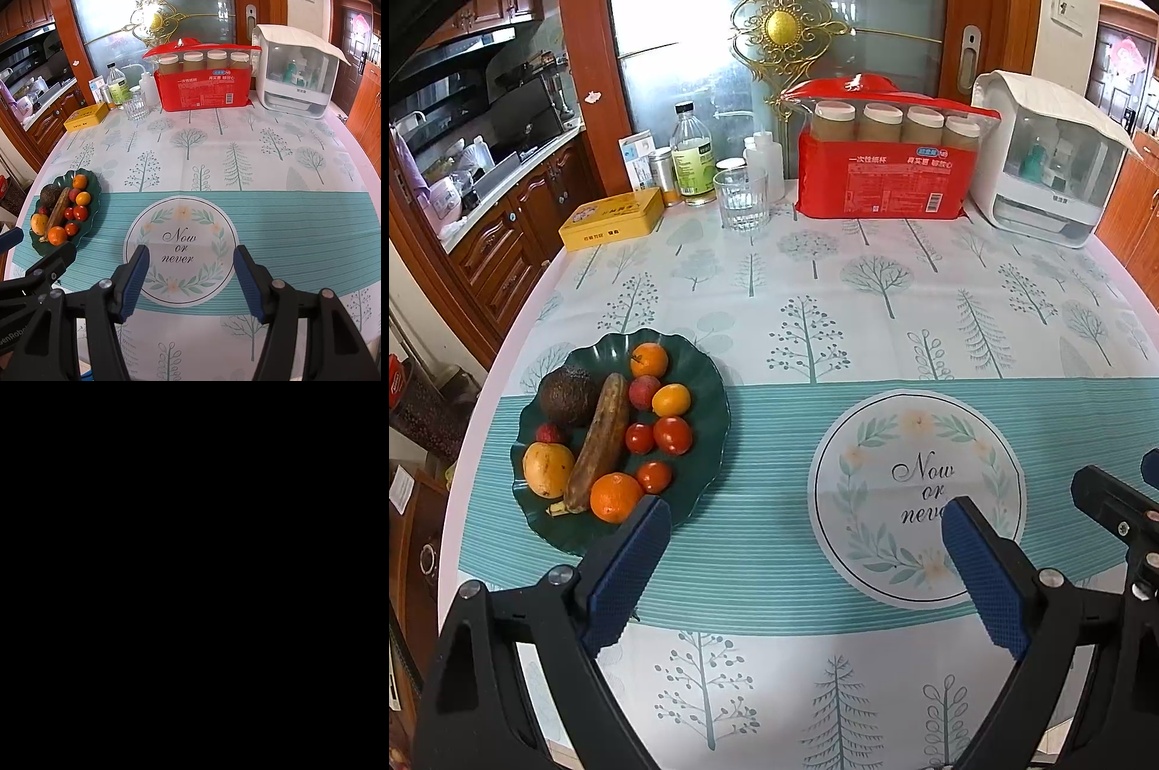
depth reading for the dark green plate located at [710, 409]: 33 centimeters.
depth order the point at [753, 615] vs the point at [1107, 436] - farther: The point at [1107, 436].
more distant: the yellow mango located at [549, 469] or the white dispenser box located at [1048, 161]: The white dispenser box.
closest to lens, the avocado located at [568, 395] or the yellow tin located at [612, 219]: The avocado.
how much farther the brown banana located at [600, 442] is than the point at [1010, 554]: 22 centimeters.
